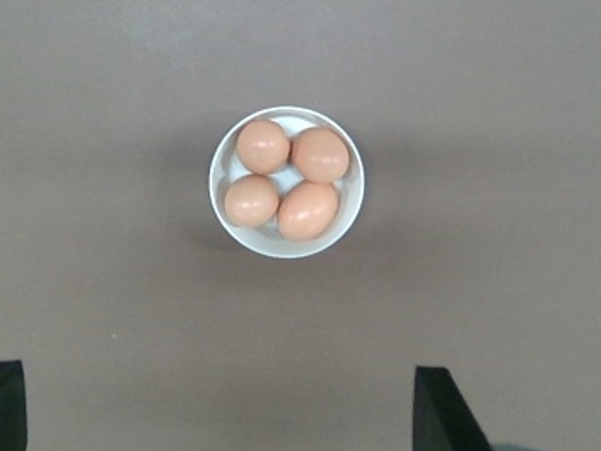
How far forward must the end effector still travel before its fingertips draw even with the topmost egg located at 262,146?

The topmost egg located at 262,146 is 34.1cm ahead.

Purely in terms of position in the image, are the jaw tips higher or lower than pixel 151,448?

In the image, the jaw tips appear higher than pixel 151,448.

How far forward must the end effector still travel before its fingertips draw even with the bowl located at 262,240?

The bowl is 36.0cm ahead.

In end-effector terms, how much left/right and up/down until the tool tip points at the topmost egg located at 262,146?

The offset is 0.9cm to the right and 1.5cm up.

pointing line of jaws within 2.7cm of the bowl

no

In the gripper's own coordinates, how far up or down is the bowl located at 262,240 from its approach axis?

For the arm to point straight at the bowl located at 262,240, its up/down shift in the gripper frame is 6.3cm down.

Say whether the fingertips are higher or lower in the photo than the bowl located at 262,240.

The fingertips are lower in the photo.

